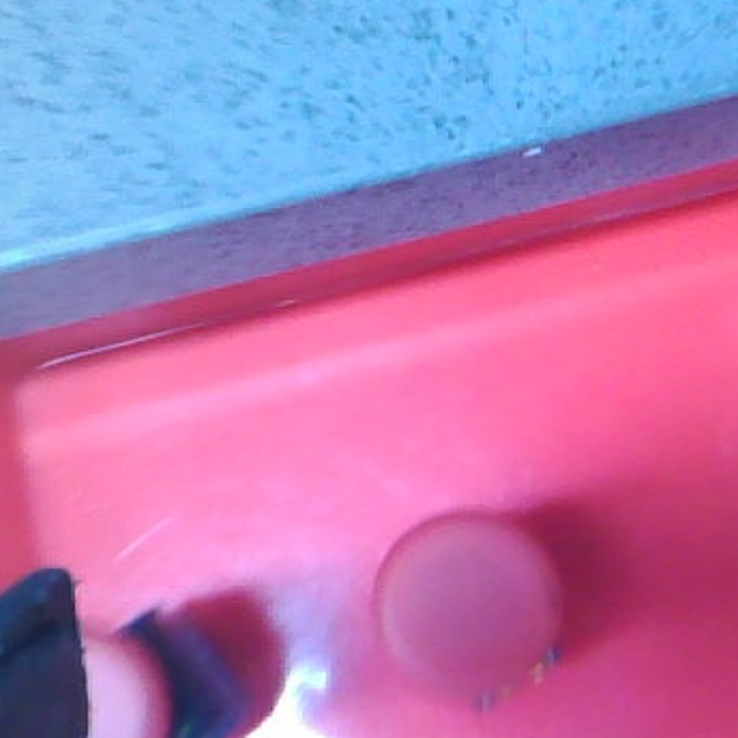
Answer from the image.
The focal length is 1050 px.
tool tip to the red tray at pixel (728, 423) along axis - 17cm.
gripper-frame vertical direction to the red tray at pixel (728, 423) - Down.
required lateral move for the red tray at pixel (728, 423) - Right.
